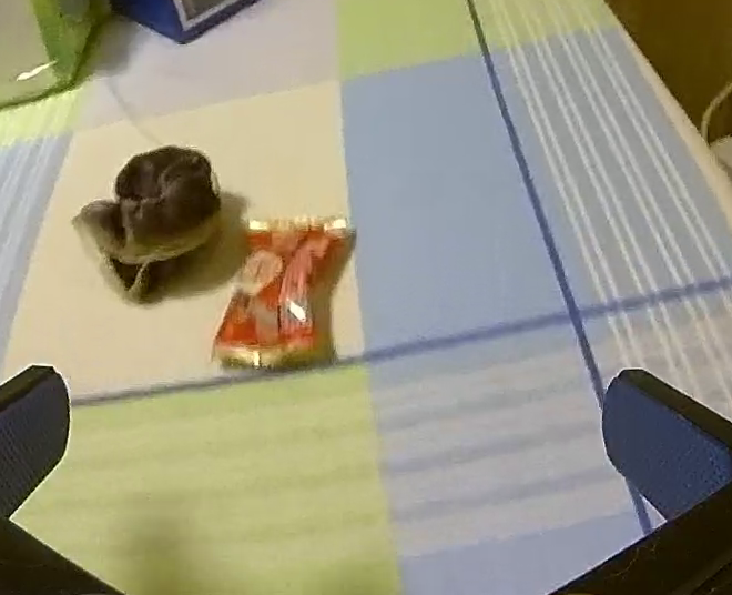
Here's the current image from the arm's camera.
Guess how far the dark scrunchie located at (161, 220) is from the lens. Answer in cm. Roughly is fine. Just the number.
32
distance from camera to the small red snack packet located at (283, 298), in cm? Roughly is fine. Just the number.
31
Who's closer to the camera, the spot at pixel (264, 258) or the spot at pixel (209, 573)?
spot at pixel (209, 573)
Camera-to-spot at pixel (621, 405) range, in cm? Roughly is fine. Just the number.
13
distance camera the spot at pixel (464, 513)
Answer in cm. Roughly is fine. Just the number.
26
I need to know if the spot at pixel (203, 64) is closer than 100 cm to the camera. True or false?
True.
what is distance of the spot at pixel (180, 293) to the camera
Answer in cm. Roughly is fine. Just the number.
34
